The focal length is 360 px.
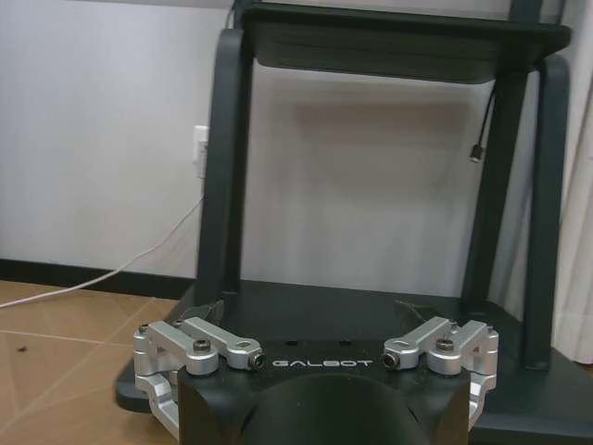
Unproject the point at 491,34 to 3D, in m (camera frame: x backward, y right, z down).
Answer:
(-0.516, 0.287, -0.276)

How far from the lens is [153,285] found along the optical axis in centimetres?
93.3

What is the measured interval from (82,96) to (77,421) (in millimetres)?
714

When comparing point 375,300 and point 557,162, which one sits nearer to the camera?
point 557,162

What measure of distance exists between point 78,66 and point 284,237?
0.64 m

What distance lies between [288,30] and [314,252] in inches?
19.85

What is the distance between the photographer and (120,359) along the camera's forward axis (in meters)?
0.66

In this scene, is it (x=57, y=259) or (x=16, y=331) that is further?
(x=57, y=259)

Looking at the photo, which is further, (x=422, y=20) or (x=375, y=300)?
(x=375, y=300)

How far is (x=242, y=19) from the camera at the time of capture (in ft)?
1.73

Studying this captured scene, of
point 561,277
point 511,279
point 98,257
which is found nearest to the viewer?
point 561,277

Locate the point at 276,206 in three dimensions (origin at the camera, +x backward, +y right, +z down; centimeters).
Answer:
(-87.8, -3.7, -4.8)

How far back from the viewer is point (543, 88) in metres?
0.57

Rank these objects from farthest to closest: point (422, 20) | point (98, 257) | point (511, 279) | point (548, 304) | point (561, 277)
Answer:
point (98, 257) > point (511, 279) > point (561, 277) > point (548, 304) > point (422, 20)

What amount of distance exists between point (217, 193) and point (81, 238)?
22.29 inches

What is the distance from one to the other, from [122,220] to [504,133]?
0.88 metres

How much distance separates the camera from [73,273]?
0.94 metres

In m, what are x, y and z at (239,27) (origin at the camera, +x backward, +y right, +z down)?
(-0.578, -0.084, -0.320)

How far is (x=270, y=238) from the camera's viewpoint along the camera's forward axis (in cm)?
89.4

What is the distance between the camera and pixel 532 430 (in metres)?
0.44

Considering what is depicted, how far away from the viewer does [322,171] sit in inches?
33.66

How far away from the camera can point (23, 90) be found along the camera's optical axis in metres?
0.87

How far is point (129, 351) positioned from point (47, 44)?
734 mm
